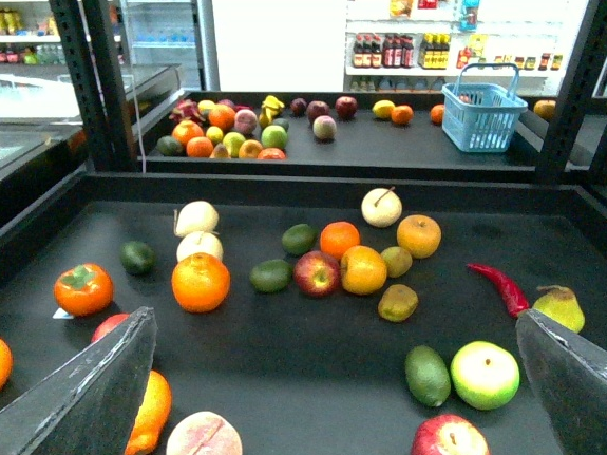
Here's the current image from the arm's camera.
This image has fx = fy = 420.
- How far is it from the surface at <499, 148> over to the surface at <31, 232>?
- approx. 132.5 centimeters
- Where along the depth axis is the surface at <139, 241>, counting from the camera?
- approx. 89.3 centimeters
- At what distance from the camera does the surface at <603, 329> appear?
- approx. 67.9 centimeters
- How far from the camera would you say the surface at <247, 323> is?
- approx. 69.1 centimeters
